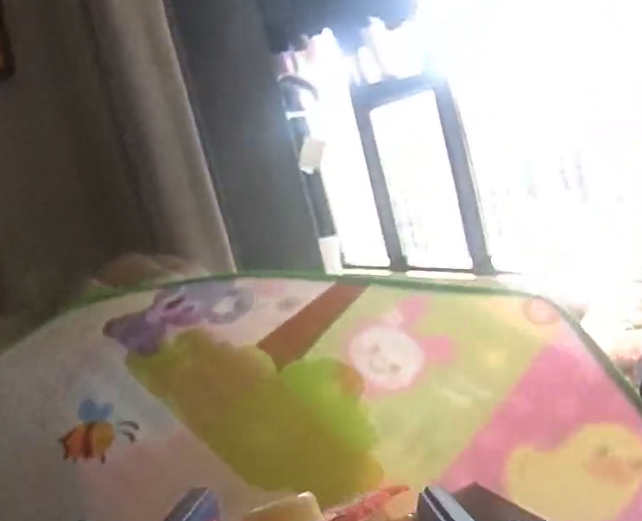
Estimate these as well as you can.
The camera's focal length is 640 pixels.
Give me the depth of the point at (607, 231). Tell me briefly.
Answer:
7.9ft from the camera.
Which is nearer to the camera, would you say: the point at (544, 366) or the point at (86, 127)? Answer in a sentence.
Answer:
The point at (544, 366) is in front.
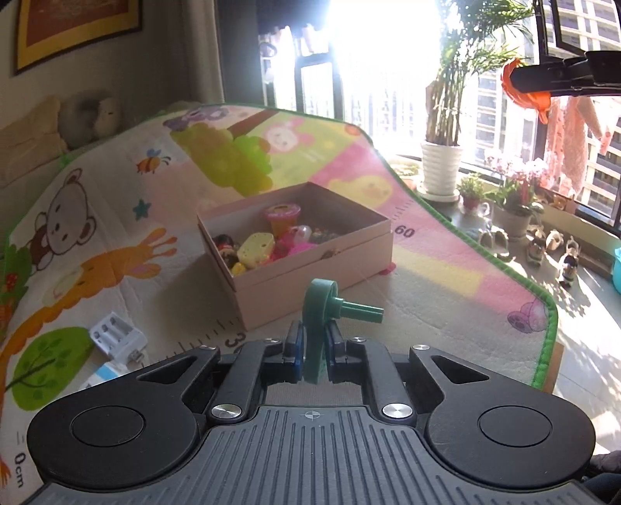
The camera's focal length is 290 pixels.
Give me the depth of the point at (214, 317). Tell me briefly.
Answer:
1.0ft from the camera.
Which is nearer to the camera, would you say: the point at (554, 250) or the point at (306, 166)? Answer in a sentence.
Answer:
The point at (306, 166) is in front.
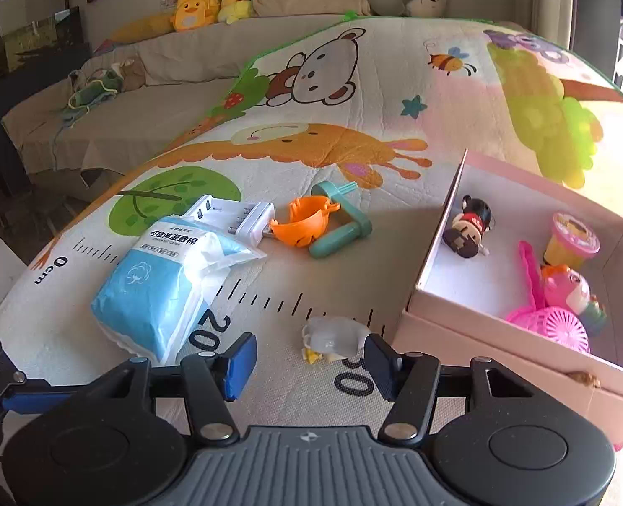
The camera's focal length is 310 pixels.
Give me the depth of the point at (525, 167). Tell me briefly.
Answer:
1.1ft from the camera.
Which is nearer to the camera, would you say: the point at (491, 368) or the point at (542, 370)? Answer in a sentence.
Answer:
The point at (491, 368) is in front.
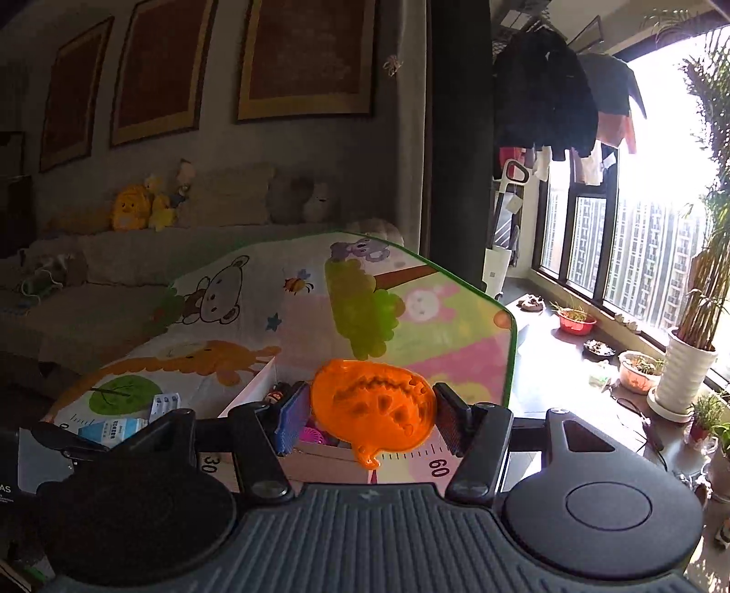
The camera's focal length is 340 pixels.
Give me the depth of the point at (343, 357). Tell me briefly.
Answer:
2.2ft from the camera.
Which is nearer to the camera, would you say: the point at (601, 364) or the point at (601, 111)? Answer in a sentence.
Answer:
The point at (601, 111) is in front.
